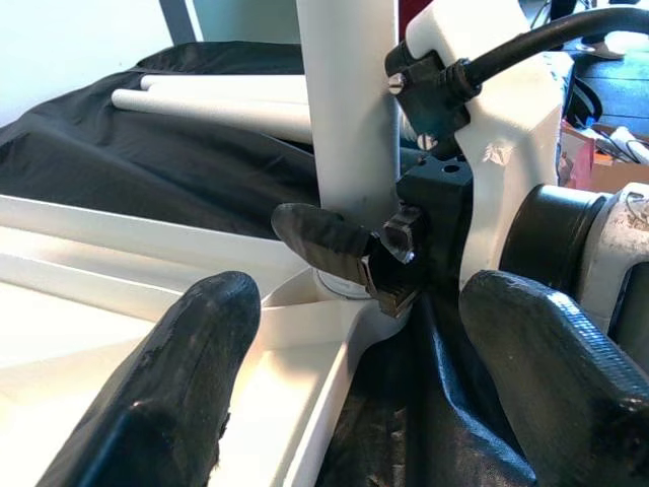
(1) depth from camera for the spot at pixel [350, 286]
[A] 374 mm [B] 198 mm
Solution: B
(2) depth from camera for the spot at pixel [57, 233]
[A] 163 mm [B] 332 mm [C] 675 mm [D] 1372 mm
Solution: B
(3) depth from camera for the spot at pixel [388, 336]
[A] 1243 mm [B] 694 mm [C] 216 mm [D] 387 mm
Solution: C
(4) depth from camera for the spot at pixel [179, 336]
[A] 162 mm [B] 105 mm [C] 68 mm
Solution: C
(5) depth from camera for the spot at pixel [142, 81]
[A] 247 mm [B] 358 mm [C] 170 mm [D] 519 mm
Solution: D
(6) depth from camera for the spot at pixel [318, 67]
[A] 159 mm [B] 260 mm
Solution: A
